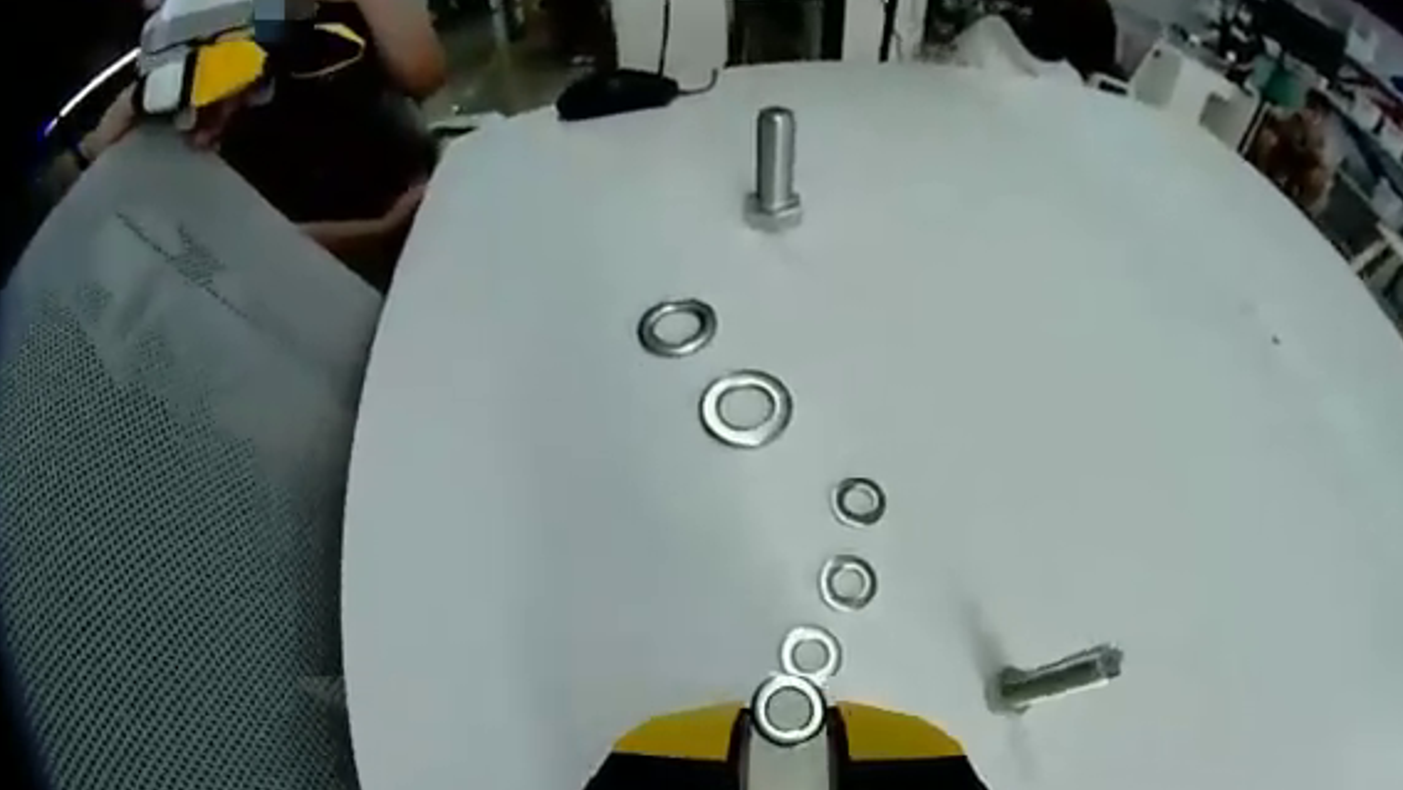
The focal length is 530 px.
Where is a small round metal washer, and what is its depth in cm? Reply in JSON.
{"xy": [743, 380], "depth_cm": 21.6}
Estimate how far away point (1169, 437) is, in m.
0.206
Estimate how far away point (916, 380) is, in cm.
21.8
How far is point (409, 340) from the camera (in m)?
0.238
